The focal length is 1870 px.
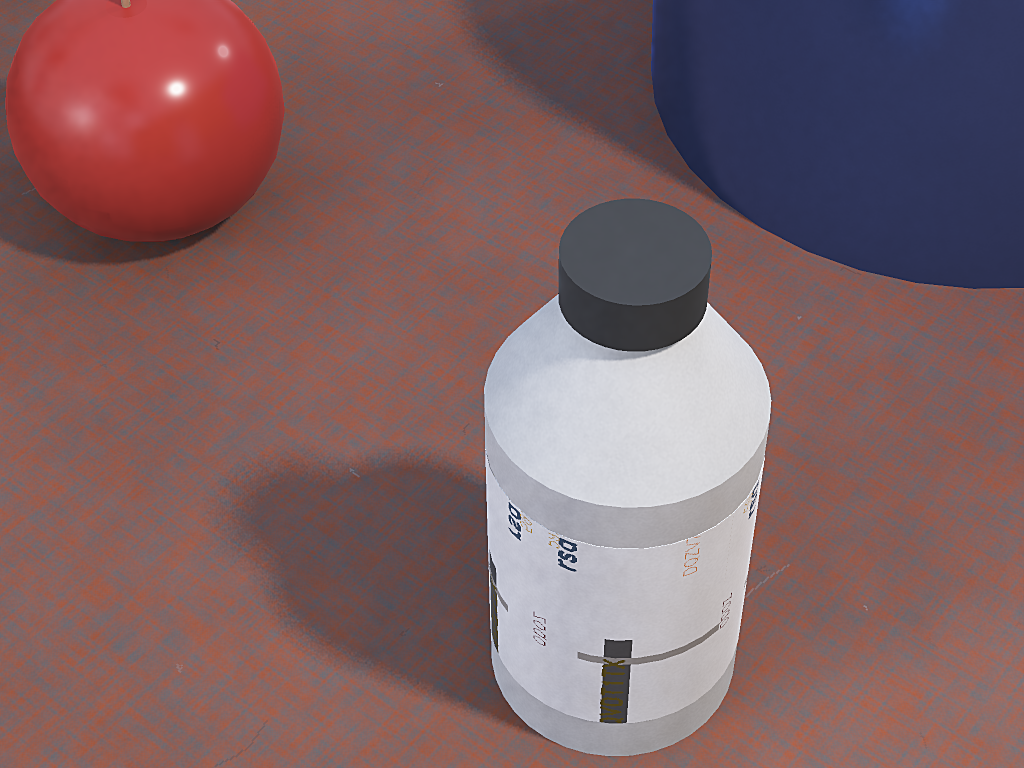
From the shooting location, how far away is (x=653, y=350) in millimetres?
370

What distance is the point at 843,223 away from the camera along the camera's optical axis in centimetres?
55.1

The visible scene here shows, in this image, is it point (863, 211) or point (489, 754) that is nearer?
point (489, 754)

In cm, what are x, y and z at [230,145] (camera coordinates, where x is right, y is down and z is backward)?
(-8.0, -6.8, -53.1)

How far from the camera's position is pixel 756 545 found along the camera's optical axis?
0.493 m

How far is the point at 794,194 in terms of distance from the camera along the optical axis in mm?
554

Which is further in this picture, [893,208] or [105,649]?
[893,208]

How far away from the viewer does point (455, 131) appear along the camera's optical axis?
1.983 feet

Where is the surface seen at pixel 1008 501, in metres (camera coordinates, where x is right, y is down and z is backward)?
(0.133, 0.031, -0.502)

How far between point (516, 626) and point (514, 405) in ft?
0.220

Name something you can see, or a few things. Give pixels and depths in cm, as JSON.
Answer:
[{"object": "bottle", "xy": [622, 488], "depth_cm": 37.8}]

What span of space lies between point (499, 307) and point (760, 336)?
0.251 ft

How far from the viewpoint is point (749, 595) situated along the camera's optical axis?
1.583ft

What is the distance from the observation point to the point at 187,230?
21.58 inches

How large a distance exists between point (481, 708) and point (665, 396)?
123mm

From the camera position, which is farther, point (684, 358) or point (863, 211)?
point (863, 211)

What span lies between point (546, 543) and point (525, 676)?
58 mm

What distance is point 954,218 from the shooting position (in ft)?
1.755
